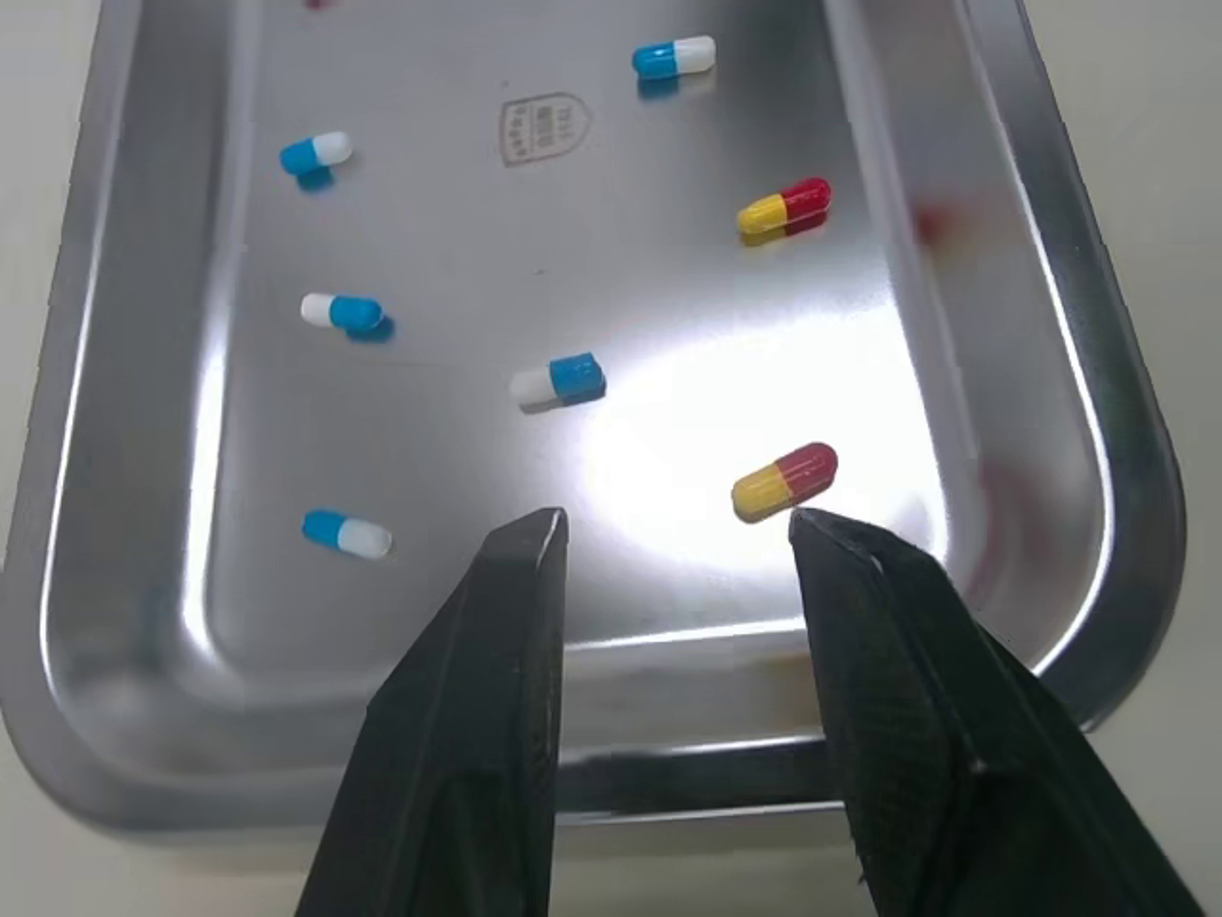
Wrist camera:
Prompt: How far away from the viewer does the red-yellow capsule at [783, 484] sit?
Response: 14.1 cm

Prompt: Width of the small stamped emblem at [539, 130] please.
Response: 2.2 cm

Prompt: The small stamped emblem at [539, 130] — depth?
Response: 18.5 cm

